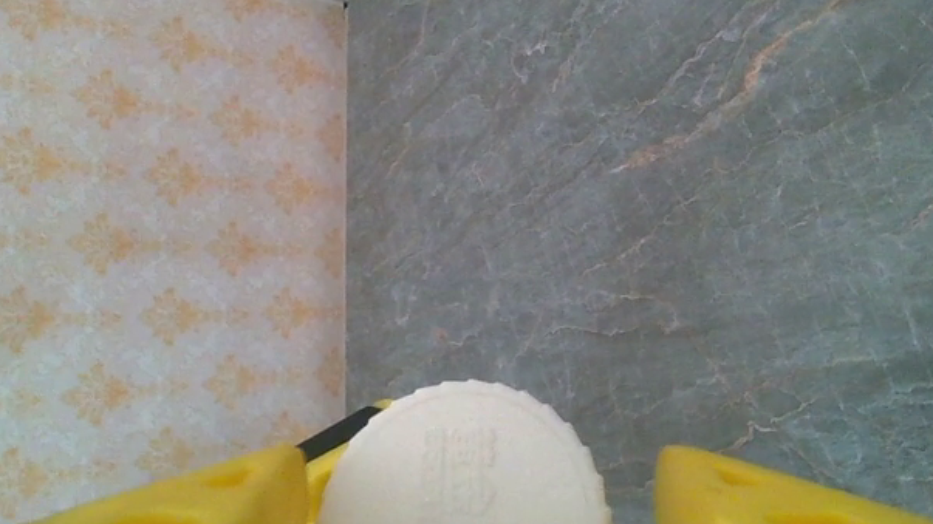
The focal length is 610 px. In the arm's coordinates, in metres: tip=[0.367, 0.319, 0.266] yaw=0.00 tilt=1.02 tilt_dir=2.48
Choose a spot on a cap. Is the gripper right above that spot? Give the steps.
Cap: pixel (466, 507)
Where the gripper would land: (482, 475)
Error right in the image ~ 0.003 m
Error up in the image ~ -0.003 m
Image right, in the arm's axes = (cos(yaw), sin(yaw)) = (cos(0.00), sin(0.00)) = (1.000, 0.000)
Image up, in the arm's axes = (-sin(yaw), cos(yaw)) = (0.000, 1.000)
Move = error right * image right + error up * image up = 0.003 * (1.000, 0.000) + (-0.003) * (0.000, 1.000) = (0.003, -0.003) m
Goal = tip + move = (0.367, 0.319) + (0.003, -0.003) = (0.370, 0.316) m
Length of the move = sqrt(0.003**2 + (-0.003)**2) = 0.004 m
Lined up (within 0.02 m)? 0.004 < 0.02, so yes
